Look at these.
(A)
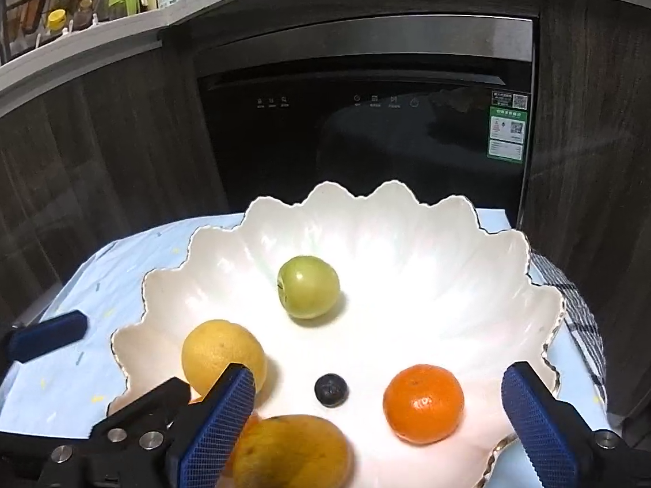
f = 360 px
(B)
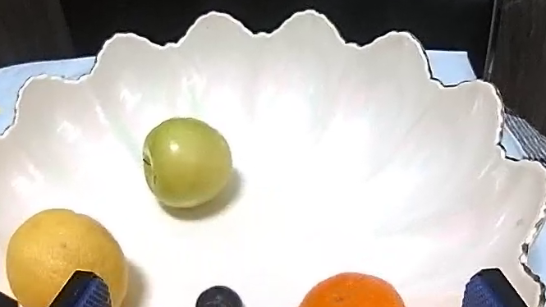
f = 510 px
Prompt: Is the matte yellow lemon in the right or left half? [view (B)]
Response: left

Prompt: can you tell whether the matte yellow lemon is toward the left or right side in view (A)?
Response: left

